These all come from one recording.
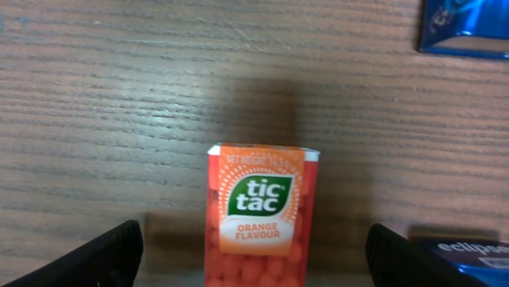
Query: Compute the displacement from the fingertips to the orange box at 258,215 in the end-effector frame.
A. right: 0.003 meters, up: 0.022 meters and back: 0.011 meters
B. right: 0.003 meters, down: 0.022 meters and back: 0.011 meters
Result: A
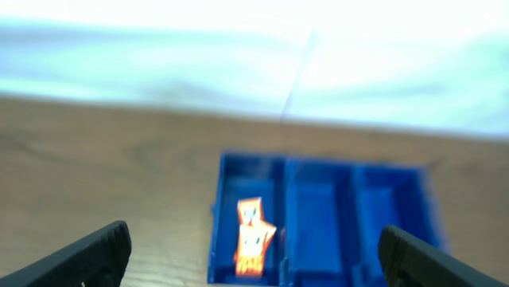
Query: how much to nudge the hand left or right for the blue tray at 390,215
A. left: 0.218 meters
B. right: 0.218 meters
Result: B
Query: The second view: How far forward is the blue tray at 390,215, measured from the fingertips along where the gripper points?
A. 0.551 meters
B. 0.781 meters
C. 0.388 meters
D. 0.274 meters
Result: D
